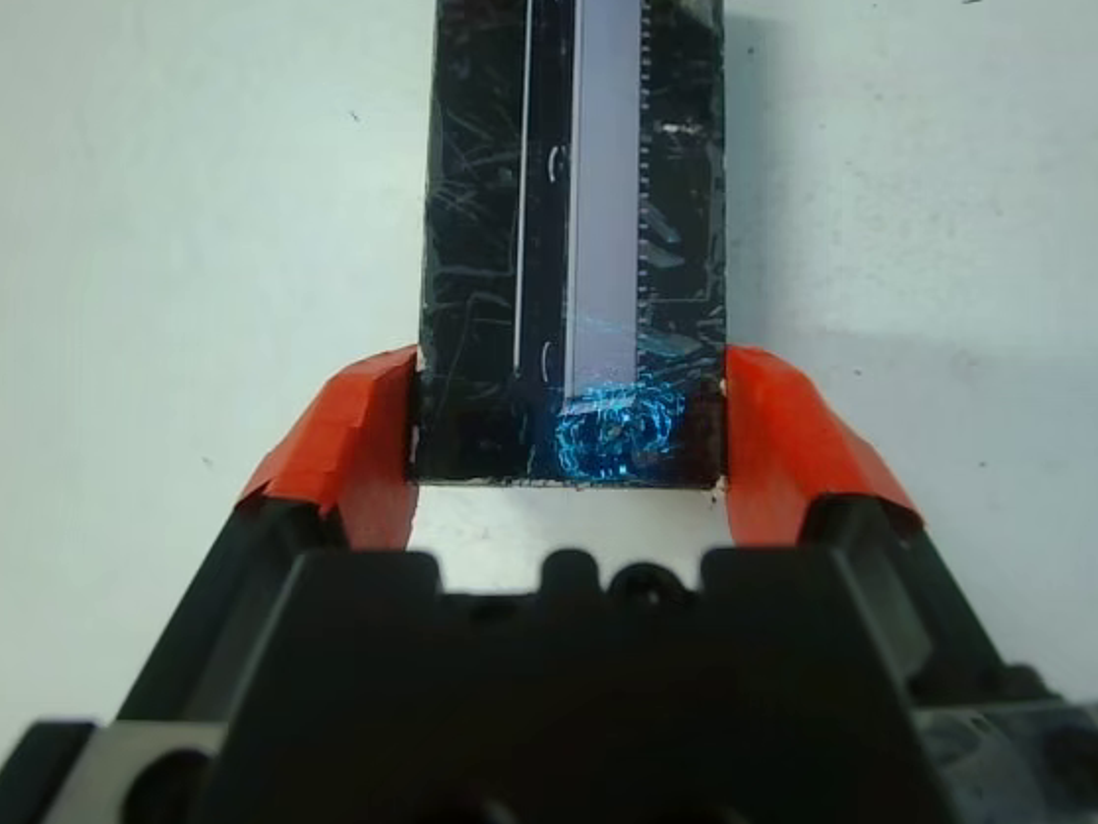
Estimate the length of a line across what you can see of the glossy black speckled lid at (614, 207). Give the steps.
Real size ≈ 5.7 cm
Endpoints: (426, 207), (725, 207)
Size in the image = 725 - 426 = 299 px
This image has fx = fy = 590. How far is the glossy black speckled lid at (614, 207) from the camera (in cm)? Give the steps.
Distance = focal length · real size / size in the image = 590 · 5.7 / 299 = 11.2 cm
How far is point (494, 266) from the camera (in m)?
0.112
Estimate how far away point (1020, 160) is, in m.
0.120
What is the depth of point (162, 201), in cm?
19.2
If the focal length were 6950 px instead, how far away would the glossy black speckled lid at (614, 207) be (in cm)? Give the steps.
Distance = focal length · real size / size in the image = 6950 · 5.7 / 299 = 132.5 cm
